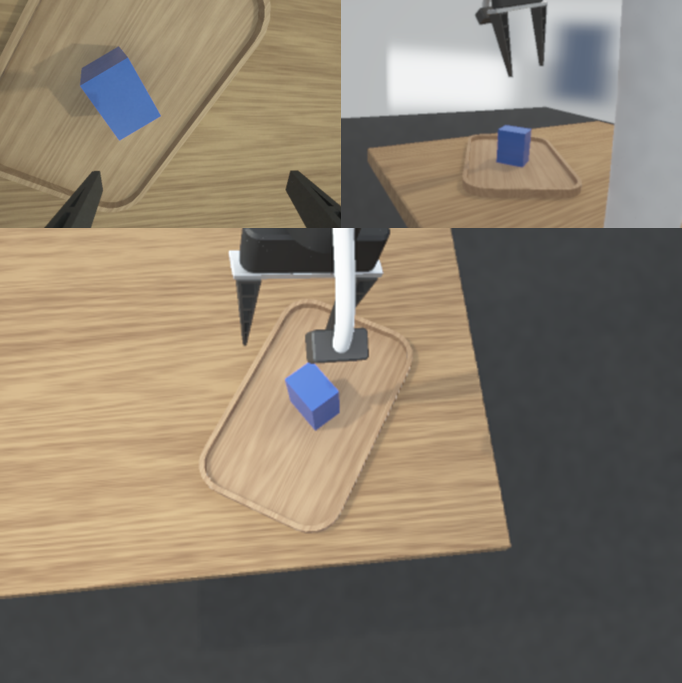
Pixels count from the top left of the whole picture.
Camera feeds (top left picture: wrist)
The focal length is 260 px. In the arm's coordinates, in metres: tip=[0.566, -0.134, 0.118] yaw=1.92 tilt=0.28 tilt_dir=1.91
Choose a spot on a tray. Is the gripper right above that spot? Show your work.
Tray: at (60, 121)
Going straight down, the gripper lands at: (146, 102)
Error right in the image ~ -0.077 m
Error up in the image ~ -0.034 m
Image right, in the arm's axes = (cos(yaw), sin(yaw)) = (cos(1.92), sin(1.92)) = (-0.342, 0.940)
Image up, in the arm's axes = (-sin(yaw), cos(yaw)) = (-0.940, -0.342)
Move = error right * image right + error up * image up = -0.077 * (-0.342, 0.940) + (-0.034) * (-0.940, -0.342) = (0.058, -0.061) m
New position = tip + move = (0.566, -0.134) + (0.058, -0.061) = (0.624, -0.195) m
Distance to move = sqrt(0.058**2 + (-0.061)**2) = 0.084 m
Lined up (within 0.02 m)? 0.084 >= 0.02, so no
